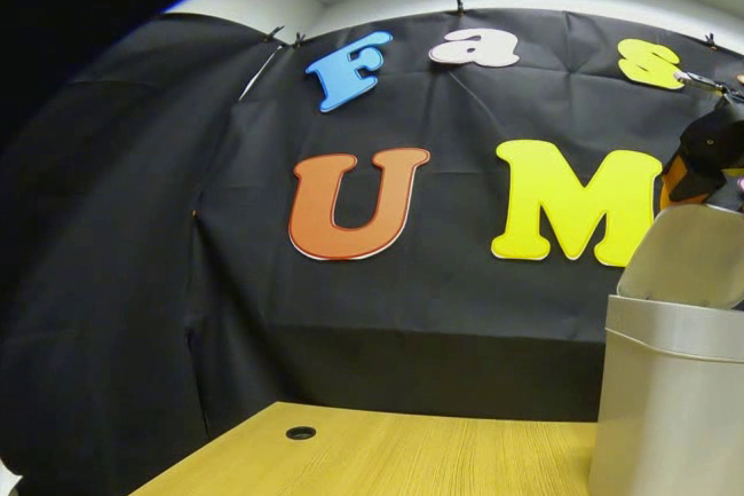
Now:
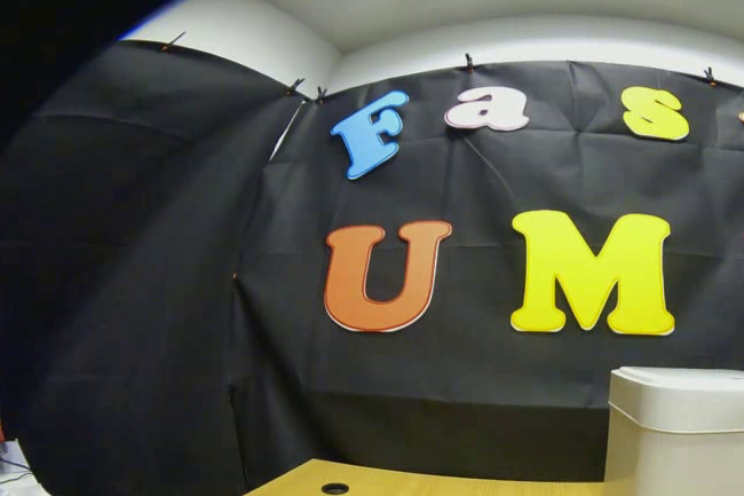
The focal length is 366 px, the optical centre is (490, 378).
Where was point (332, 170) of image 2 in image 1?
[304, 105]
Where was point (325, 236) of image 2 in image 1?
[293, 167]
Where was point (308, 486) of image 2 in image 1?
[271, 432]
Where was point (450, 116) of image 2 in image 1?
[435, 52]
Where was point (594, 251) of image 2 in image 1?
[582, 182]
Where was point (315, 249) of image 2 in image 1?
[281, 180]
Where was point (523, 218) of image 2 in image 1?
[508, 146]
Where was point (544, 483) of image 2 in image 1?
[526, 422]
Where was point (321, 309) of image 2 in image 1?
[285, 239]
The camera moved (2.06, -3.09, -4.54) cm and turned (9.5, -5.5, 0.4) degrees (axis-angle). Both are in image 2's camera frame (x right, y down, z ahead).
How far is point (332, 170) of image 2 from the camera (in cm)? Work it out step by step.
Same point in image 1: (304, 105)
Lens distortion: too large to triangulate
Depth ~ 69.2 cm
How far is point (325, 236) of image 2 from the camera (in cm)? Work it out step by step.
Same point in image 1: (293, 167)
Lens distortion: too large to triangulate
Depth ~ 70.0 cm
